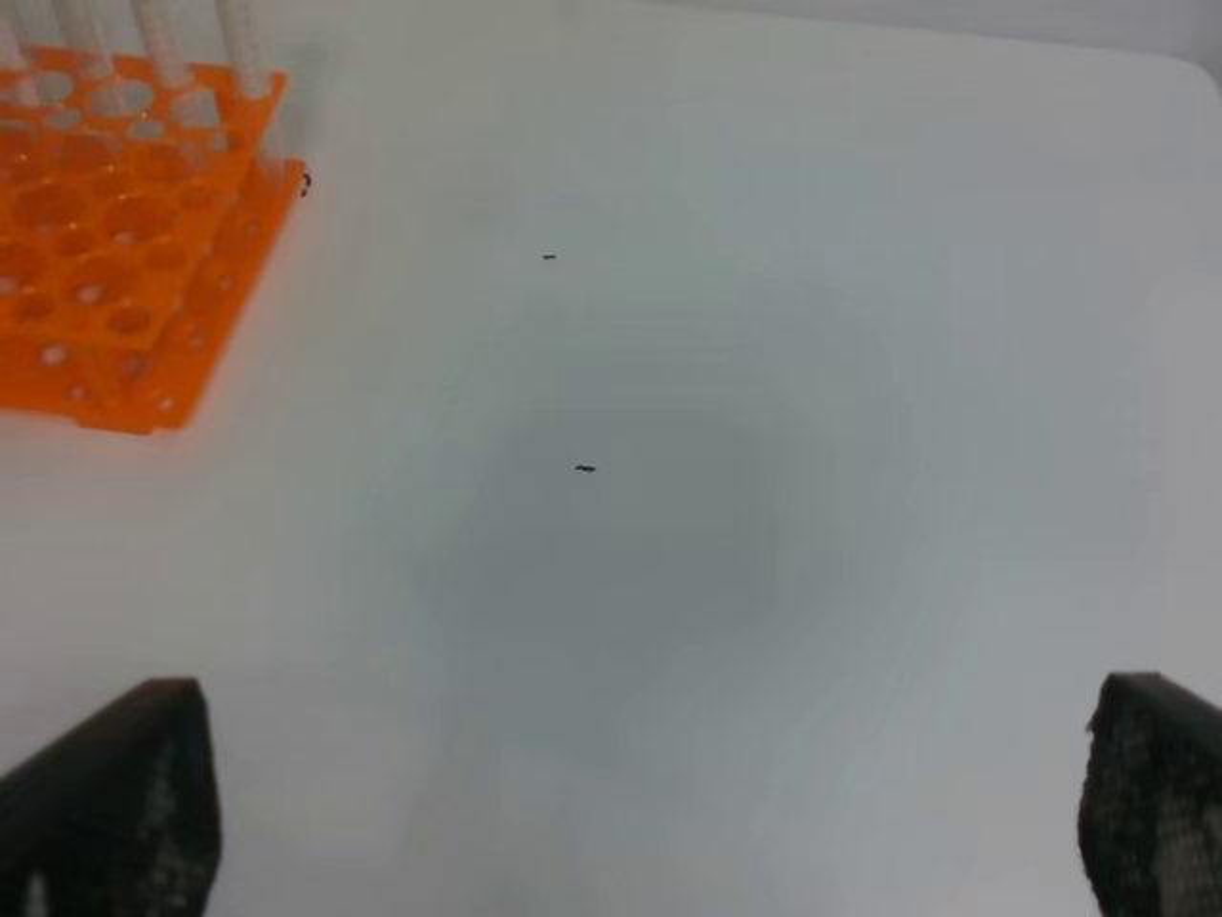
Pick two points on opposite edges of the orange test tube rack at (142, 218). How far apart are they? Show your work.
Actual size ≈ 14.9 cm
Edges: (152, 73), (152, 430)
Size in the image = 430 - 73 = 357 px
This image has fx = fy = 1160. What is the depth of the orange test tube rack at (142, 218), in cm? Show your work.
Distance = focal length * actual size / size in the image = 1160 * 14.9 / 357 = 48.4 cm
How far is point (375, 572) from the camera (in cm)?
42.5
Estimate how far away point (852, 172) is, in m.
0.578
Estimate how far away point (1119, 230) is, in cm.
55.7
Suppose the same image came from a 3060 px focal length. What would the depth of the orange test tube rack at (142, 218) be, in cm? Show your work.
Distance = focal length * actual size / size in the image = 3060 * 14.9 / 357 = 127.7 cm
